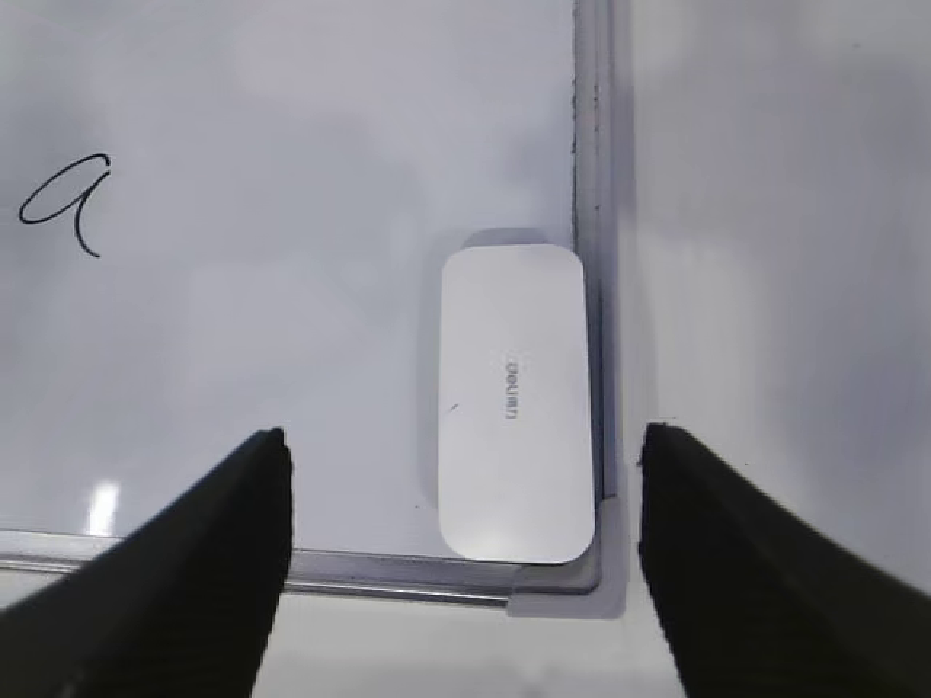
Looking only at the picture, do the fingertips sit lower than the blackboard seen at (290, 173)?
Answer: yes
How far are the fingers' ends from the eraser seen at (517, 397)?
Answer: 16.6 cm
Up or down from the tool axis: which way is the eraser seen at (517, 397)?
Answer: down
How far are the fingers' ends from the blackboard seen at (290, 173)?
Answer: 27.9 cm
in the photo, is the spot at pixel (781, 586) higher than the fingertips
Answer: no
